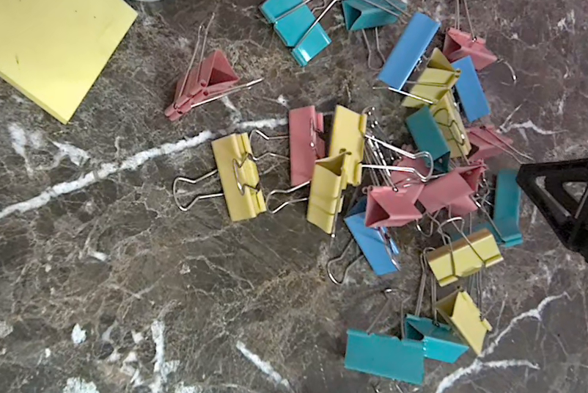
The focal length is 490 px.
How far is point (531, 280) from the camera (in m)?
0.475
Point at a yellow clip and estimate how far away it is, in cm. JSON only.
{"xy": [235, 161], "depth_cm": 31.0}
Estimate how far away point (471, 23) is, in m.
0.467
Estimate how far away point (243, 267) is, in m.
0.325
